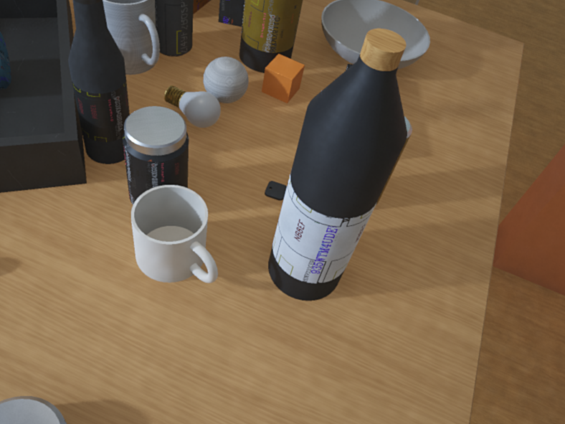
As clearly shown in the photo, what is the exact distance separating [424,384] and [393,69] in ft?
1.115

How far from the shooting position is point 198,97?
69.5cm

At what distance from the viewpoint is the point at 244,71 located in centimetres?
73.8

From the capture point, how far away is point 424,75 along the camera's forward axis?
2.965 feet

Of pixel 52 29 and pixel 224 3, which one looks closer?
pixel 52 29

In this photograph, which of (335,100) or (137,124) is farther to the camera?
(137,124)

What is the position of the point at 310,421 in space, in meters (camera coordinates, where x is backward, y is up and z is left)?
(-0.498, -0.205, -0.027)

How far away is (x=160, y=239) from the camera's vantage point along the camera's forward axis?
1.957 ft

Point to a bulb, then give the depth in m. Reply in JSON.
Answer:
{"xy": [195, 105], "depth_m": 0.693}

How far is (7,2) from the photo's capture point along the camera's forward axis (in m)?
0.792

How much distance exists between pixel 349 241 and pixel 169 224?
0.229 meters

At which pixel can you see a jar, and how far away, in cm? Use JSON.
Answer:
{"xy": [155, 150], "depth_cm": 53.3}

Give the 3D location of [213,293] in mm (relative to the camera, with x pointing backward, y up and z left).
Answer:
(-568, -91, 77)

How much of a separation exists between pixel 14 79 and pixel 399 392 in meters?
0.661

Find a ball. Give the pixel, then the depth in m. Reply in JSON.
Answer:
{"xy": [226, 79], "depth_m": 0.721}

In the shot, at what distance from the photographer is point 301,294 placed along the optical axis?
571 mm

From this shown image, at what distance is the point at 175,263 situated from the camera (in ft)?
1.771

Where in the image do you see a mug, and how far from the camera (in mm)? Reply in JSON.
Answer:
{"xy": [172, 224], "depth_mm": 609}

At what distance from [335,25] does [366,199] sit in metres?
0.579

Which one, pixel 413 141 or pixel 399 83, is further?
pixel 399 83

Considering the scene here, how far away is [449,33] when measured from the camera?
3.318 feet
